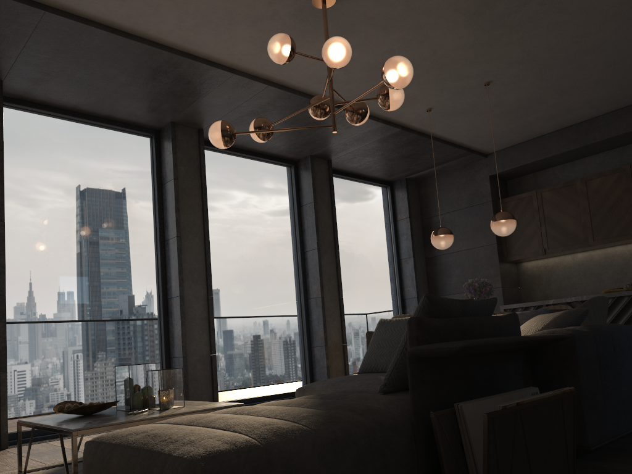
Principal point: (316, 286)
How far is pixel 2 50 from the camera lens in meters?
4.12

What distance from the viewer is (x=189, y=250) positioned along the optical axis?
5.57 metres

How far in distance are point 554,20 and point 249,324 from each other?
417 cm

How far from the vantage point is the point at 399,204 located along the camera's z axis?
824 cm

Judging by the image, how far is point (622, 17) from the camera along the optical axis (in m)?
4.42

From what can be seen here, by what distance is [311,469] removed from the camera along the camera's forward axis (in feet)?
5.34

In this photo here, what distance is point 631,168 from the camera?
631 centimetres

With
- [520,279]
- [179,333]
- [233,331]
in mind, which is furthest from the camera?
[520,279]

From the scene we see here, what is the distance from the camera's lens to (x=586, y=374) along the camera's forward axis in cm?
240

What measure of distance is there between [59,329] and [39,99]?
2.09m

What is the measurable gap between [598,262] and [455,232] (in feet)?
6.26

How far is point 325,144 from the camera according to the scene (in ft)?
21.5

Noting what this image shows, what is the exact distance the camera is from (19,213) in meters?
4.79

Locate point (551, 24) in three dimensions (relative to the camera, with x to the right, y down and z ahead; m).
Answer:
(1.92, -2.14, 4.45)

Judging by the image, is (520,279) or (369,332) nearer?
(369,332)

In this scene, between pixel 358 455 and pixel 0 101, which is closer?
pixel 358 455

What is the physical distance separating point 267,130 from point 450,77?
2.36m

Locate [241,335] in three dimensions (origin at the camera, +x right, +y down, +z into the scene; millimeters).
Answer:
(-843, 550, 6181)

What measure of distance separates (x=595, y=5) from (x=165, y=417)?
14.2 feet

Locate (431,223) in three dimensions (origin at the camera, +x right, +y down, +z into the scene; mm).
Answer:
(1741, -961, 8200)

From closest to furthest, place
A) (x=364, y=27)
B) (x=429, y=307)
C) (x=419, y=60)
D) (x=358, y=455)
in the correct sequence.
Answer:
(x=358, y=455) < (x=429, y=307) < (x=364, y=27) < (x=419, y=60)

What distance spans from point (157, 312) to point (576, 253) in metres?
5.28

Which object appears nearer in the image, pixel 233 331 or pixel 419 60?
pixel 419 60
